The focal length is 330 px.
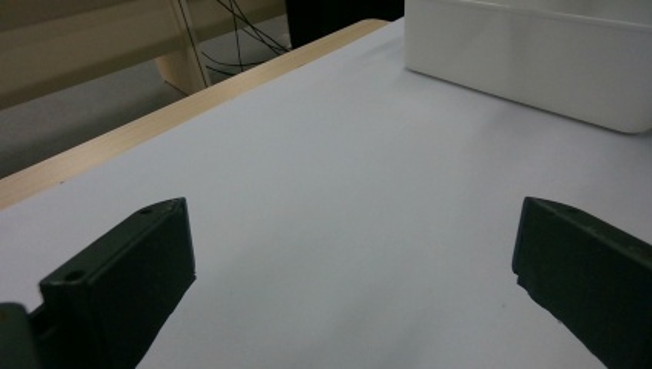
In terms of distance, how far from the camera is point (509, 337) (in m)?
0.186

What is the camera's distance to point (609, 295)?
0.220 feet

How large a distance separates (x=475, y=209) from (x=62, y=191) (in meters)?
0.361

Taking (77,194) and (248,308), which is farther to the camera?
(77,194)

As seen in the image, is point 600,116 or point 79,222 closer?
point 79,222

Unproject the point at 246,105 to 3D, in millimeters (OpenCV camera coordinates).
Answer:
(-94, -95, 402)

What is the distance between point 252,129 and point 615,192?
0.330 meters

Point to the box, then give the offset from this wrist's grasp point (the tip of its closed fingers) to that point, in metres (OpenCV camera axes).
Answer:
(538, 69), offset (0.199, -0.118, 0.210)

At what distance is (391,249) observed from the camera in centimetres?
23.5

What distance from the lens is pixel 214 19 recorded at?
60.88 inches

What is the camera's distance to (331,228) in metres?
0.253

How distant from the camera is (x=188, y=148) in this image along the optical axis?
34.3 cm

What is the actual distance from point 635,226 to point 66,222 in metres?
0.437

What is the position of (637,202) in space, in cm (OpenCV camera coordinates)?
(23.9, 1.4, 25.2)

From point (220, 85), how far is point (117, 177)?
22.6 centimetres

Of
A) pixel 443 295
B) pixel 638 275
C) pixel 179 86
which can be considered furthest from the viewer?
pixel 179 86

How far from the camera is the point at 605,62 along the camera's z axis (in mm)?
285

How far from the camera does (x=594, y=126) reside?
32.4cm
